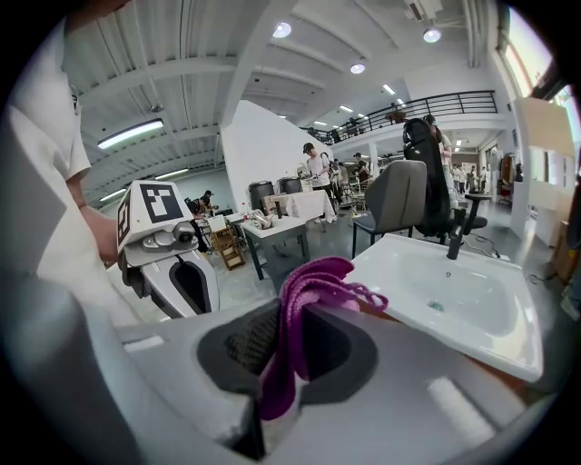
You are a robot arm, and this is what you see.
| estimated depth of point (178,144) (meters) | 2.69 |
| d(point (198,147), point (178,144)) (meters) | 0.64 |
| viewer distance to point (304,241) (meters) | 1.19 |
